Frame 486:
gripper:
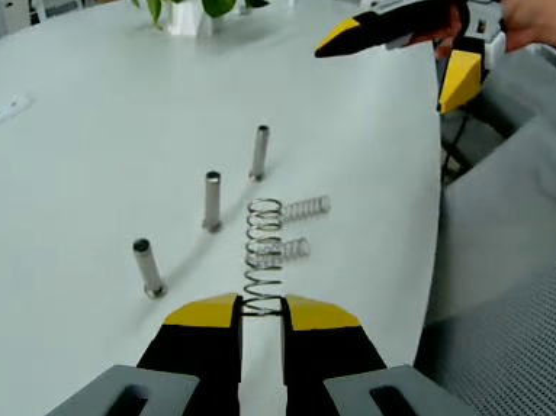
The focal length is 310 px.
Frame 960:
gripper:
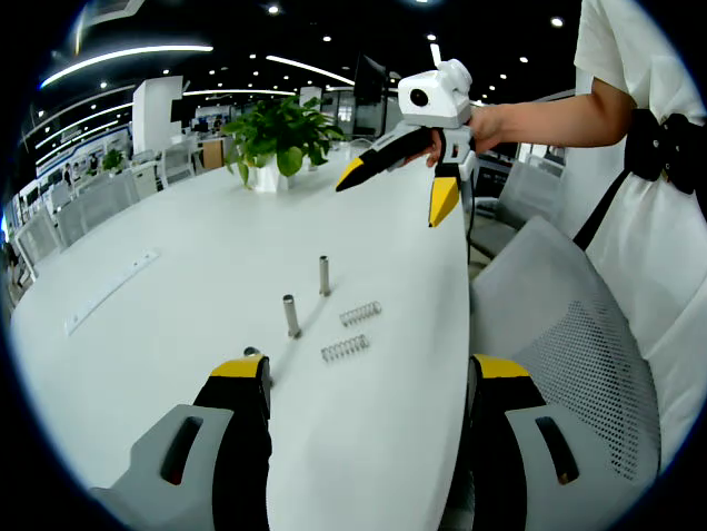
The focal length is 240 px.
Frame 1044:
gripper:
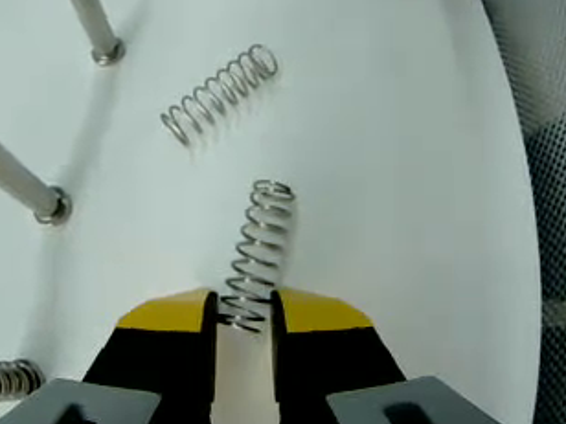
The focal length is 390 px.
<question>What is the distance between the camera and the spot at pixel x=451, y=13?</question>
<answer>18.4 cm</answer>
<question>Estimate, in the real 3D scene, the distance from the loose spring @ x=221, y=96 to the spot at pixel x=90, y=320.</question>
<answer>10.5 cm</answer>
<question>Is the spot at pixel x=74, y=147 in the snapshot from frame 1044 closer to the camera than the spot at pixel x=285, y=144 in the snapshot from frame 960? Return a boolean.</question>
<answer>true</answer>
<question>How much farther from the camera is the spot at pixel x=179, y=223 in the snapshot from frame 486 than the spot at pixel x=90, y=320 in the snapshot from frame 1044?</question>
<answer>13.5 cm</answer>
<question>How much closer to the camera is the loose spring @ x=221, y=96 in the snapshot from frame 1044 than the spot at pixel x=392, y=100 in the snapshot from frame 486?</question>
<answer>37.0 cm</answer>
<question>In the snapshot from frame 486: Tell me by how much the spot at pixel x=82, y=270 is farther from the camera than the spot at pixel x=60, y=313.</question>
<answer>3.0 cm</answer>
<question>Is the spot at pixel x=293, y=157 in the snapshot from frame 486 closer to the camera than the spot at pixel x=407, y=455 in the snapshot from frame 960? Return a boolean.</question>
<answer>false</answer>
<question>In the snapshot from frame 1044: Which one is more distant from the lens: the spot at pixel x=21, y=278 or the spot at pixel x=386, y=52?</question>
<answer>the spot at pixel x=386, y=52</answer>
